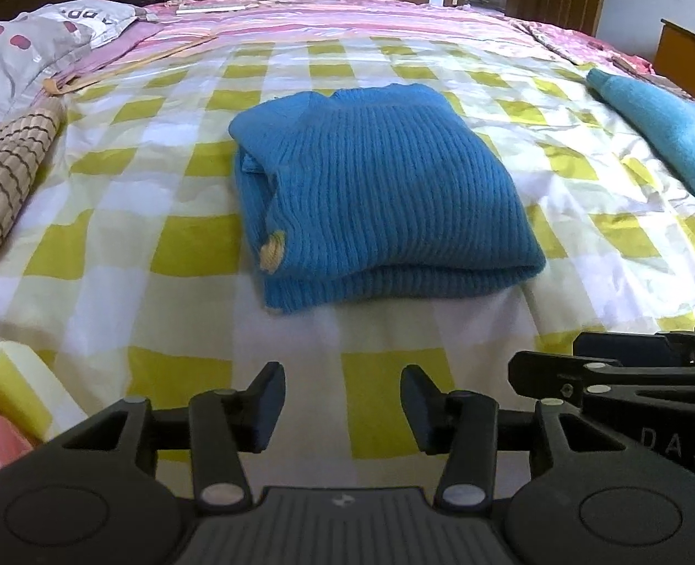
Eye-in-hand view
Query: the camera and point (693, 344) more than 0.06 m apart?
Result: yes
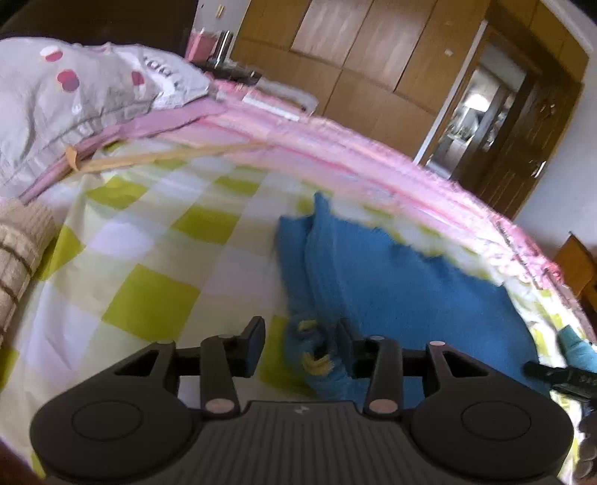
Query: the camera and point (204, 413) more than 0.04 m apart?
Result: yes
